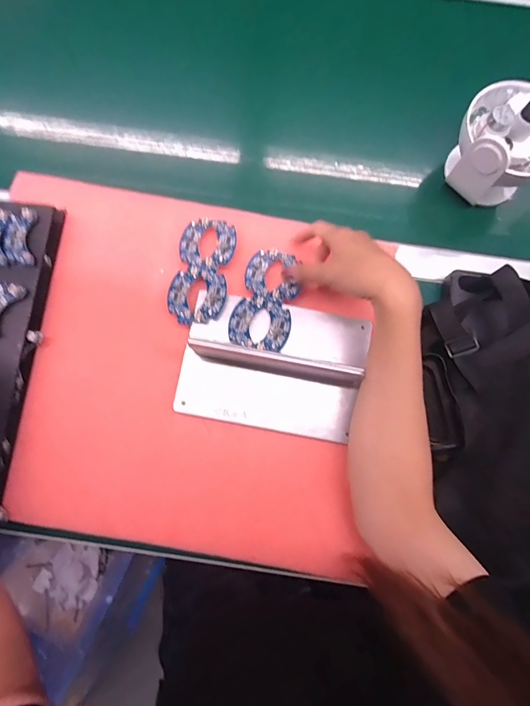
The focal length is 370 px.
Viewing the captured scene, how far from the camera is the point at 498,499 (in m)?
0.377

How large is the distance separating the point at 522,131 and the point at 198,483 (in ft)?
1.706

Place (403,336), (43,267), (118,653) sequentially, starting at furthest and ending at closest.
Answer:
1. (118,653)
2. (43,267)
3. (403,336)

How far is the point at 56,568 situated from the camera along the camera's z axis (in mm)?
982

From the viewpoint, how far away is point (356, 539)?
37.2 centimetres

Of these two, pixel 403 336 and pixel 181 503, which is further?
pixel 181 503

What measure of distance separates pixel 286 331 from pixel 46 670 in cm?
106.2

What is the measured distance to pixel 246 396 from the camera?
1.320 feet

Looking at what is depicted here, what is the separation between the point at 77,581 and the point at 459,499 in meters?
0.980

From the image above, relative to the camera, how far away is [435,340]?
0.393 m

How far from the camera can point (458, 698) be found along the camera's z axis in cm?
20.3

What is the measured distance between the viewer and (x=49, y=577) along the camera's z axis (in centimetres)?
100.7

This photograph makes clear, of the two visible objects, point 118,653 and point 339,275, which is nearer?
point 339,275

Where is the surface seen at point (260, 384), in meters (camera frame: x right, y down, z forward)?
(-0.004, 0.035, 0.404)

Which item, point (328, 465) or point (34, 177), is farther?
point (34, 177)

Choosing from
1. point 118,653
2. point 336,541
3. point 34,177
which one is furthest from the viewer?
point 118,653

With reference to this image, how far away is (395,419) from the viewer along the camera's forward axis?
1.093ft

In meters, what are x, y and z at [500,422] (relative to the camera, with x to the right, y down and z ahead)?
(0.239, 0.071, 0.373)

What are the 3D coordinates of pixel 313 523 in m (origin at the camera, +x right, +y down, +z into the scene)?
(0.051, 0.179, 0.385)

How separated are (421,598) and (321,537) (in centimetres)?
13.6

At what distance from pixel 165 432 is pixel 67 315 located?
176 mm

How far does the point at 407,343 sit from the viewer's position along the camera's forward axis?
32.5 cm

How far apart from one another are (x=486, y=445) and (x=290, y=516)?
217mm
